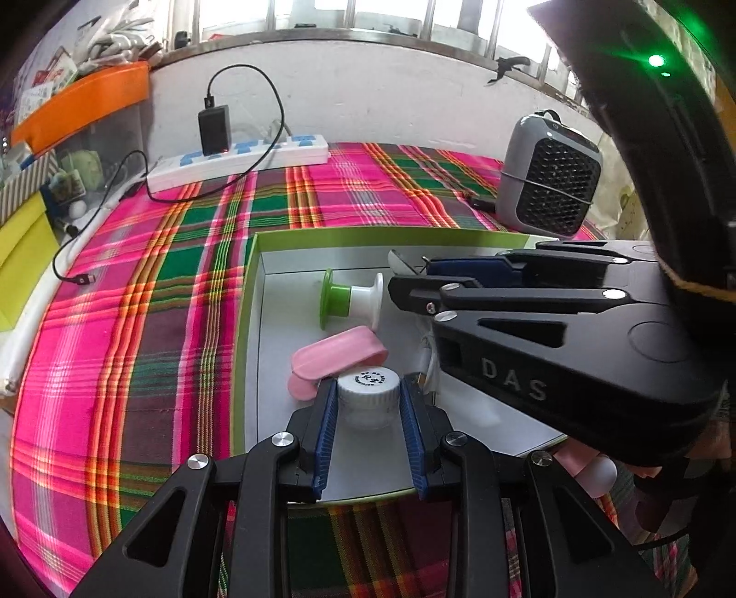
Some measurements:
viewer distance to the spot at (x=354, y=347) (millimetres) = 127
viewer distance to the spot at (x=407, y=296) (millimetres) = 136
viewer distance to the spot at (x=139, y=327) (millimetres) = 144
viewer distance to the spot at (x=215, y=238) (millimetres) = 209
viewer distance to the spot at (x=266, y=110) (millimetres) = 380
viewer distance to the spot at (x=243, y=374) (millimetres) = 109
line length the spot at (x=407, y=296) to the spot at (x=354, y=347) (millimetres) = 36
direct distance the spot at (x=459, y=253)–the spot at (x=139, y=327) (millimetres) = 232
